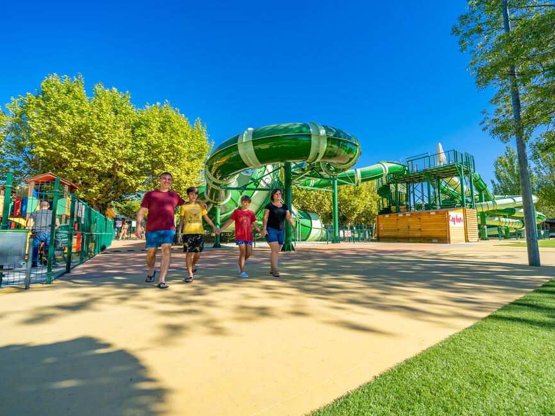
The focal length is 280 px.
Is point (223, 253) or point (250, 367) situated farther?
point (223, 253)

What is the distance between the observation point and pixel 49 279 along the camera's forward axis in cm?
494

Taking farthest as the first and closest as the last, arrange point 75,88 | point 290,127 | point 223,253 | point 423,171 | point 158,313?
point 423,171
point 75,88
point 223,253
point 290,127
point 158,313

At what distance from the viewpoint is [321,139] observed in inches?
355

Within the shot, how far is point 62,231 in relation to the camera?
5842 millimetres

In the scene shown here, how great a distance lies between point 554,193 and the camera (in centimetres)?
2457

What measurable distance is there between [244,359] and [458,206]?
102 ft

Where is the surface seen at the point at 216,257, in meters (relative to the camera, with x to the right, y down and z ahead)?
(-2.12, 1.72, 9.89)

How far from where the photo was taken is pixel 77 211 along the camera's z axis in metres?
6.91

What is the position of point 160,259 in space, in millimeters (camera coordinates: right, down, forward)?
(-3835, 1684, 9410)

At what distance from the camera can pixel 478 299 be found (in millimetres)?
3368

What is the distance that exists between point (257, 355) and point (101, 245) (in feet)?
45.7

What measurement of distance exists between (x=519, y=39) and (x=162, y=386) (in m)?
8.44

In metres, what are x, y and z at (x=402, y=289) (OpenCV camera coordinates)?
(1.90, 1.22, 4.11)

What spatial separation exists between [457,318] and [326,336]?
55.4 inches

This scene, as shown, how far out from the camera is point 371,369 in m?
1.76

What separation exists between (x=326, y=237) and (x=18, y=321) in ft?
80.6

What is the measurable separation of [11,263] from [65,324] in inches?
90.8

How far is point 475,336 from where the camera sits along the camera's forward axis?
2.17 m

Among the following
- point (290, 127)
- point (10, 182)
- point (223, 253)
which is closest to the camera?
point (10, 182)

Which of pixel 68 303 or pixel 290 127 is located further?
pixel 290 127

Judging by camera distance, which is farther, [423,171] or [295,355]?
[423,171]

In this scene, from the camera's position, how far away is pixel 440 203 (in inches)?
982
